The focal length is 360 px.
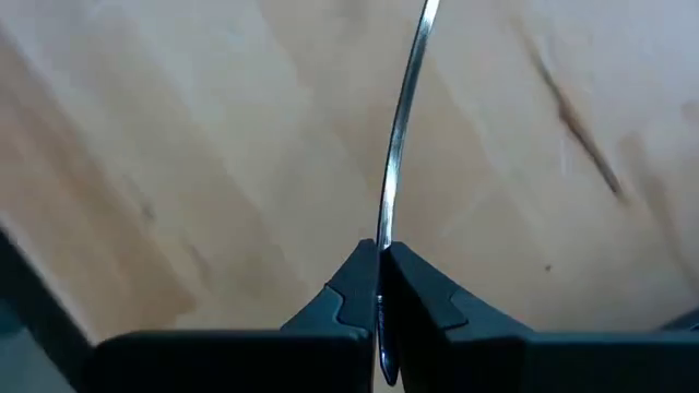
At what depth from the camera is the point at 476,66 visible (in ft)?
0.414

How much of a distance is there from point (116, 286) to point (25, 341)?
0.044 metres

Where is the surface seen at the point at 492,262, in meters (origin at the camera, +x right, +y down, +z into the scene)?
(0.054, 0.025, 0.135)

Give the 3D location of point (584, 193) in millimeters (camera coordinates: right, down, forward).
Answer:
(87, -2, 131)

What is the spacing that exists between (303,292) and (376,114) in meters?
0.073

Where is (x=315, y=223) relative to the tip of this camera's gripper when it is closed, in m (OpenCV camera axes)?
(-0.024, -0.009, 0.026)

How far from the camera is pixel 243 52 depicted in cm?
12.7

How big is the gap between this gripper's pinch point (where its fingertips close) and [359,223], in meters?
0.028

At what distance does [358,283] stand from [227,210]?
0.078 metres

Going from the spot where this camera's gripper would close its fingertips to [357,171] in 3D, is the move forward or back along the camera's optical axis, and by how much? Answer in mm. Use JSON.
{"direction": "forward", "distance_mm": 23}

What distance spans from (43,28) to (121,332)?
11.8 centimetres

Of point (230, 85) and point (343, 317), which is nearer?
point (343, 317)

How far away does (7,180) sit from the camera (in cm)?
13.4

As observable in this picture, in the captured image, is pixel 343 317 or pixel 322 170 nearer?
pixel 343 317

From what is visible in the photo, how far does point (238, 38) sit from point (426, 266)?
4.05 inches

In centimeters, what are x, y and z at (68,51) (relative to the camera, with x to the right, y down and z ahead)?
(-10.3, -5.3, 12.8)

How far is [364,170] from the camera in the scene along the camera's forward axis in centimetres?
13.2

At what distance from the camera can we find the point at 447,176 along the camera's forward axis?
132 millimetres

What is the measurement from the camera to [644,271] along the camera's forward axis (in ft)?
0.440

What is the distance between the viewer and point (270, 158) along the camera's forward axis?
5.20 inches

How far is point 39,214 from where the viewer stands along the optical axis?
5.35 inches

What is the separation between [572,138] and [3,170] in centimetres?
21.4

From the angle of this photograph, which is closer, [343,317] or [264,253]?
[343,317]

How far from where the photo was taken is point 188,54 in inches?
5.02

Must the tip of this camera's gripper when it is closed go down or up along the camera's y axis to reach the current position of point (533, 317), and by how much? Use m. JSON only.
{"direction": "down", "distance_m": 0.028}
